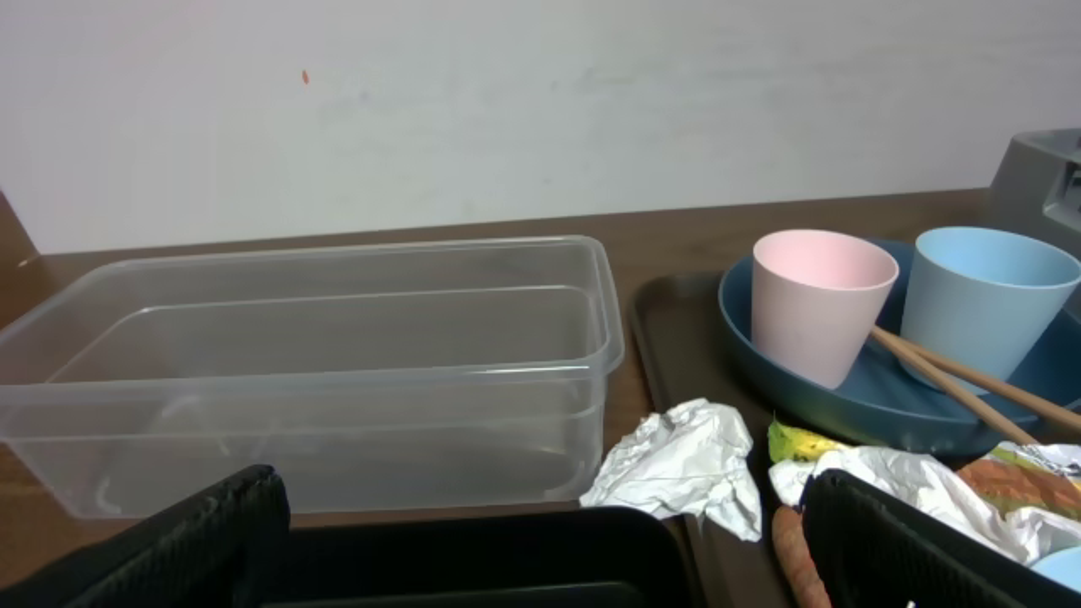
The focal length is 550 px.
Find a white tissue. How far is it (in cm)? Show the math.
Position in the image: (673, 470)
Opposite edges: (671, 515), (696, 400)
Size in pixels = sqrt((696 - 671)^2 + (515 - 400)^2) = 118 px
Actual size ≈ 5.9 cm
Depth = focal length * actual size / size in pixels = 550 * 5.9 / 118 = 27.5 cm
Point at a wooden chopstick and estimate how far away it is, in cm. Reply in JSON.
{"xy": [988, 414], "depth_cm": 24.6}
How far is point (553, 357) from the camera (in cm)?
37.6
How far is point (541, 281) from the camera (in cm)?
34.8
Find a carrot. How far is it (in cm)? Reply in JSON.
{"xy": [789, 542], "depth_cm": 23.4}
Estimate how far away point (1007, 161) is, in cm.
46.0
